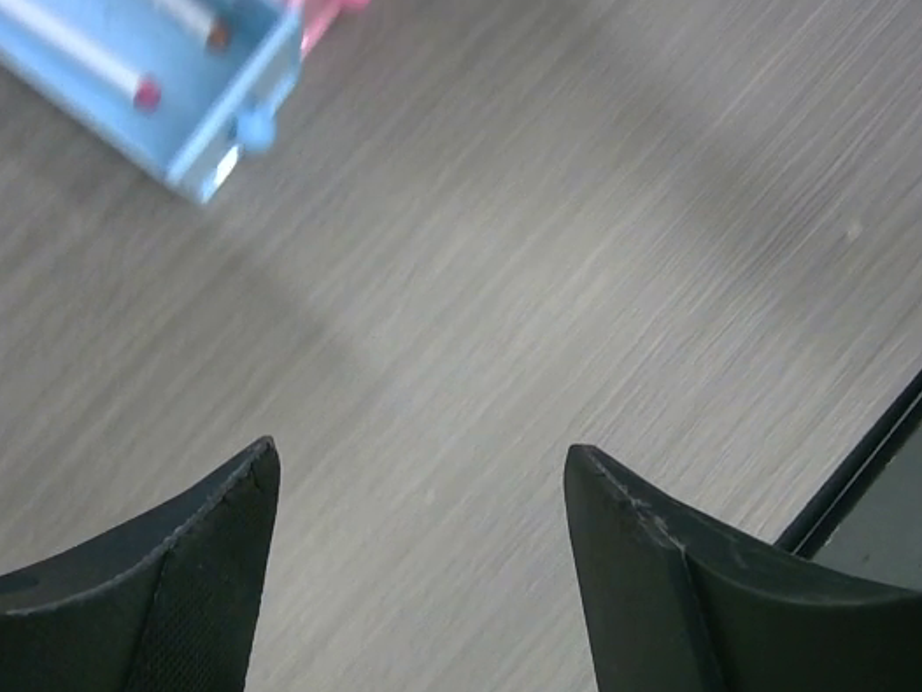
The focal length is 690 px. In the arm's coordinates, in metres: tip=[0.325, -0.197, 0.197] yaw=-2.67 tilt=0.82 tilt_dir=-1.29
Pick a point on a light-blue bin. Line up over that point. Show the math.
Light-blue bin: pixel (197, 155)
Spot straight below the gripper: (352, 378)
Error right in the picture ≈ -0.060 m
Error up in the picture ≈ 0.085 m
Picture right, in the arm's axes = (cos(yaw), sin(yaw)) = (cos(-2.67), sin(-2.67)) = (-0.891, -0.454)
Picture up, in the arm's axes = (-sin(yaw), cos(yaw)) = (0.454, -0.891)
Move = error right * picture right + error up * picture up = -0.060 * (-0.891, -0.454) + 0.085 * (0.454, -0.891) = (0.092, -0.048) m
Target = tip + move = (0.325, -0.197) + (0.092, -0.048) = (0.417, -0.245) m
Distance to move = sqrt(0.092^2 + (-0.048)^2) = 0.104 m
Lined up to begin with (within 0.02 m)? 0.104 >= 0.02, so no
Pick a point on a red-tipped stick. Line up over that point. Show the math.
Red-tipped stick: pixel (85, 56)
Spot straight below the gripper: (352, 378)
Error right in the picture ≈ -0.110 m
Error up in the picture ≈ 0.136 m
Picture right, in the arm's axes = (cos(yaw), sin(yaw)) = (cos(-2.67), sin(-2.67)) = (-0.891, -0.454)
Picture up, in the arm's axes = (-sin(yaw), cos(yaw)) = (0.454, -0.891)
Move = error right * picture right + error up * picture up = -0.110 * (-0.891, -0.454) + 0.136 * (0.454, -0.891) = (0.160, -0.071) m
Target = tip + move = (0.325, -0.197) + (0.160, -0.071) = (0.485, -0.268) m
Distance to move = sqrt(0.160^2 + (-0.071)^2) = 0.175 m
Lined up to begin with (within 0.02 m)? 0.175 >= 0.02, so no
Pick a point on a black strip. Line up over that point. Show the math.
Black strip: pixel (915, 417)
Spot straight below the gripper: (352, 378)
Error right in the picture ≈ 0.343 m
Error up in the picture ≈ -0.031 m
Picture right, in the arm's axes = (cos(yaw), sin(yaw)) = (cos(-2.67), sin(-2.67)) = (-0.891, -0.454)
Picture up, in the arm's axes = (-sin(yaw), cos(yaw)) = (0.454, -0.891)
Move = error right * picture right + error up * picture up = 0.343 * (-0.891, -0.454) + (-0.031) * (0.454, -0.891) = (-0.320, -0.128) m
Target = tip + move = (0.325, -0.197) + (-0.320, -0.128) = (0.005, -0.325) m
Distance to move = sqrt((-0.320)^2 + (-0.128)^2) = 0.345 m
Lined up to begin with (within 0.02 m)? 0.345 >= 0.02, so no
